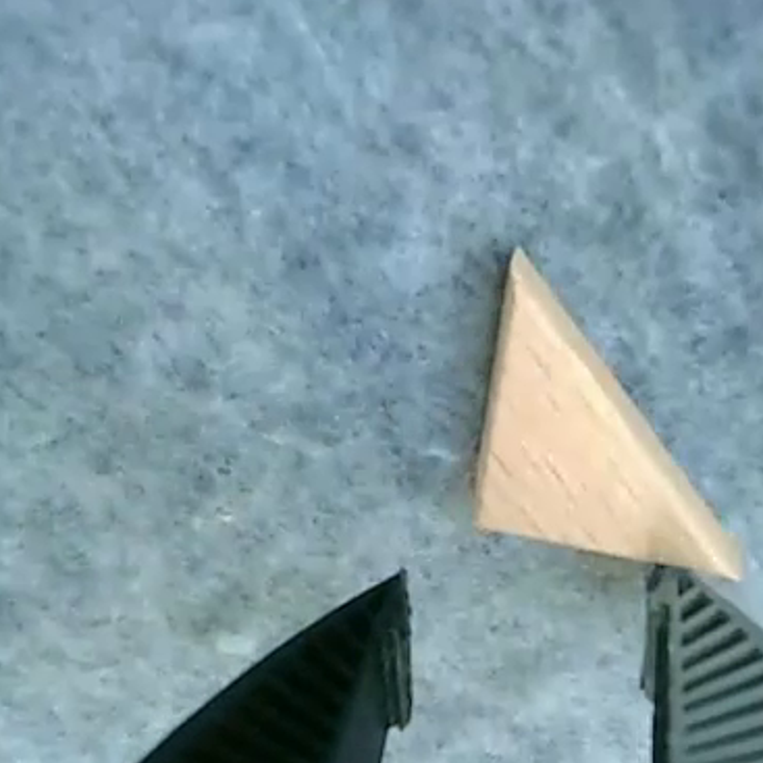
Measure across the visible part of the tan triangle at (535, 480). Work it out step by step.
True span ~ 2.5 cm
Edge pixels: (477, 523), (635, 408)
Span in the image = sqrt((635 - 477)**2 + (523 - 408)**2) = 195 px
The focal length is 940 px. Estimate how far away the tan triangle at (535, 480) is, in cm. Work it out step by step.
Depth = focal length * true span / span in the image = 940 * 2.5 / 195 = 12.1 cm
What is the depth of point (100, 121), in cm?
10.6
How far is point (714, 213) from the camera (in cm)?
10.3
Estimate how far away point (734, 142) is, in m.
0.099
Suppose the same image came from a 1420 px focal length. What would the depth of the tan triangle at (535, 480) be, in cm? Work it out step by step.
Depth = focal length * true span / span in the image = 1420 * 2.5 / 195 = 18.2 cm
